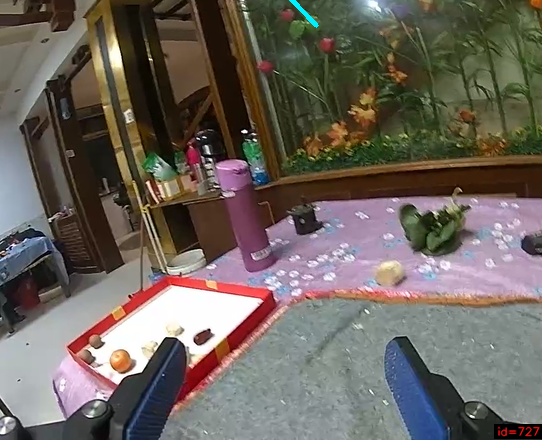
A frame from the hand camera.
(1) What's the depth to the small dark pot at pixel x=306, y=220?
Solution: 0.794 m
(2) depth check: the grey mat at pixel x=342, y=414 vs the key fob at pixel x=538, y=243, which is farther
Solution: the key fob
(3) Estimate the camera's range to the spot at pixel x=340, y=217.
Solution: 0.863 m
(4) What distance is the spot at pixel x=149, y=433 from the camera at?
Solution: 0.071 m
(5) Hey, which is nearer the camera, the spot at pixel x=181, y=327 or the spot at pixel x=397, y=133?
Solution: the spot at pixel x=181, y=327
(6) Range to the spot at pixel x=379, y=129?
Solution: 1.512 m
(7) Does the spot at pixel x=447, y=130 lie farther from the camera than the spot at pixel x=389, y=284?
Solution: yep
